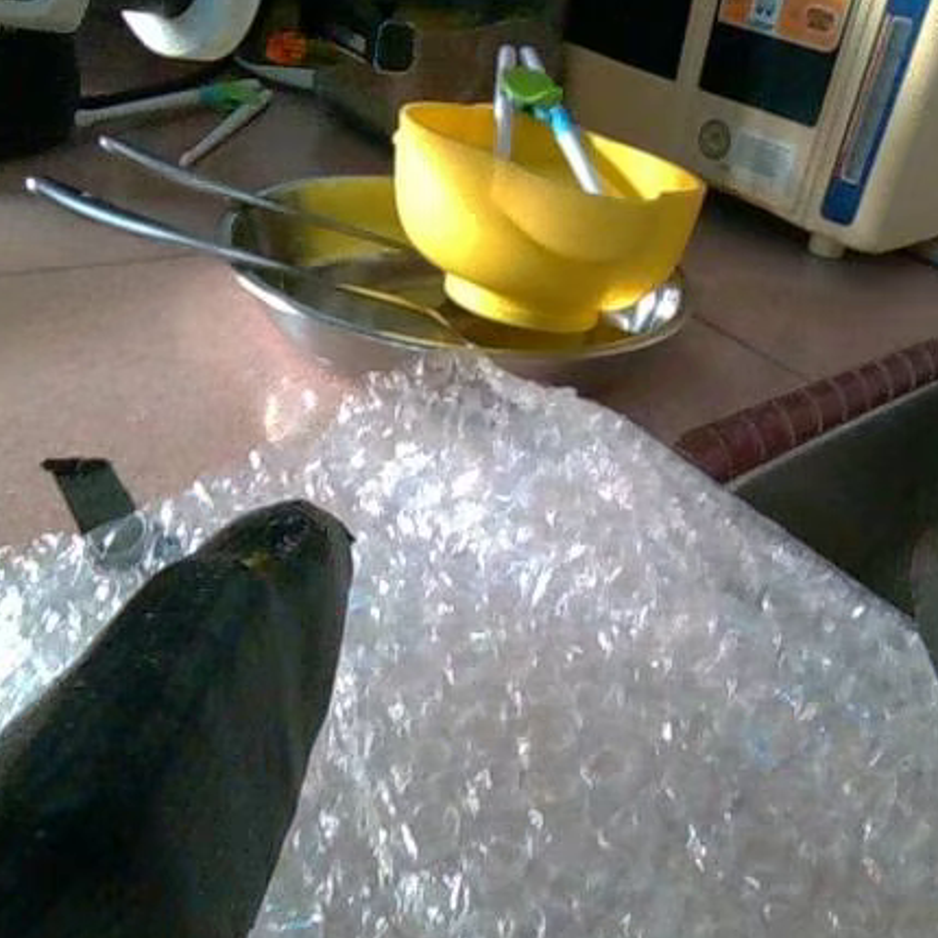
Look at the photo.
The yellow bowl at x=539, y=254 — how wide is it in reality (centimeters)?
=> 9.5 cm
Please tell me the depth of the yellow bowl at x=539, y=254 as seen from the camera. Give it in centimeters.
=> 26.7 cm
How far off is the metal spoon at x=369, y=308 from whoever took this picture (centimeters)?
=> 30.7 cm
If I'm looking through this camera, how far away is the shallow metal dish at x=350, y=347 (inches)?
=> 10.4 in
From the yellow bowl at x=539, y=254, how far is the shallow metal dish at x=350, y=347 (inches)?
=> 2.5 in
